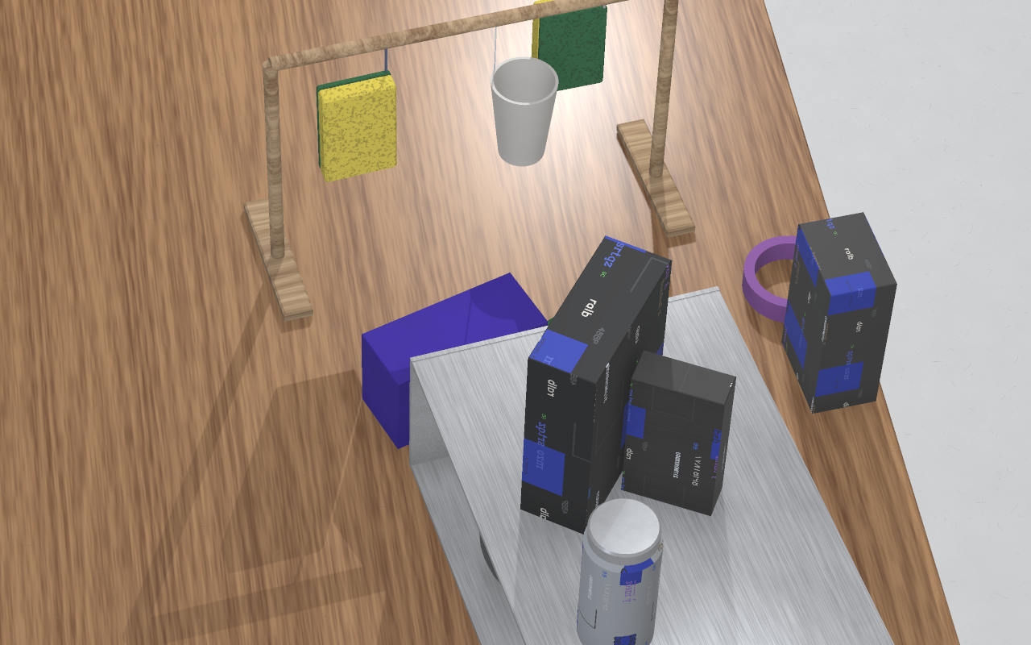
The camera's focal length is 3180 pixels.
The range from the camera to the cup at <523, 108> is 3.07 m.
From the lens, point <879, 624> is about 2.74 m away.
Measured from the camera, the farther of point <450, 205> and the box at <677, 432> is point <450, 205>.
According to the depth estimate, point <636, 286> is 2.71 m from the camera.
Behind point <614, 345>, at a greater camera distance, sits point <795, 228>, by 0.59 m.
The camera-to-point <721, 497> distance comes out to 2.83 m.
